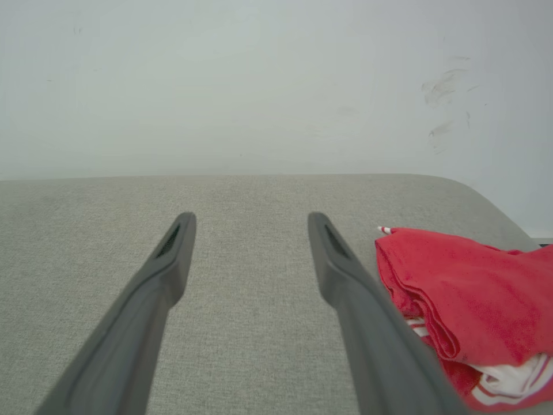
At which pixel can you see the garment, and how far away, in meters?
(492, 289), 0.247 meters

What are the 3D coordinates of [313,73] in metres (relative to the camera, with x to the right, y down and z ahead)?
(0.073, -0.269, 0.568)

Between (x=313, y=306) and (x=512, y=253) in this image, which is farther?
(x=512, y=253)

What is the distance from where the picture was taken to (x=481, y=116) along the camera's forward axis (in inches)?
24.32

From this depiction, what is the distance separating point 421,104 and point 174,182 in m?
0.524

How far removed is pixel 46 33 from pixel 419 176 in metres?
0.784

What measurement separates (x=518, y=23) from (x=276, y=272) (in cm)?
64.0

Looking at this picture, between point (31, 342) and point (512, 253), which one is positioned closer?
point (31, 342)

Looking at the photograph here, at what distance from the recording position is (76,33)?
0.513 m

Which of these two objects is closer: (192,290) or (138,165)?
(192,290)

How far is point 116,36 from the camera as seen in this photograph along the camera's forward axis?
519 millimetres

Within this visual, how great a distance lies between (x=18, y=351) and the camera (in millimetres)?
219

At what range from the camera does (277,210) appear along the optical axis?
1.292 feet

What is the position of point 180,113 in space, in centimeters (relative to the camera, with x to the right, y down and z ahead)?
(-21.3, -21.1, 60.4)

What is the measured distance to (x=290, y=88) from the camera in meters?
0.582

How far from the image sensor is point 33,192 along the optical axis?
0.454 m

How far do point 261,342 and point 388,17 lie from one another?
58.2cm

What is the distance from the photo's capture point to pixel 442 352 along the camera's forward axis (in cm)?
20.9
